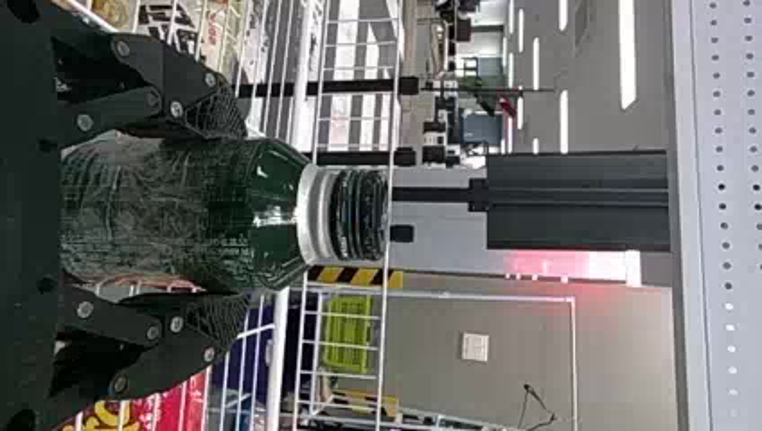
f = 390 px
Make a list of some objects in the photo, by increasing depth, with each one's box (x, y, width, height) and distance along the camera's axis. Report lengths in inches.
1. white perforated metal panel: [672, 0, 90, 431]; 12.5 in
2. yellow-green plastic basket: [323, 296, 49, 78]; 66.5 in

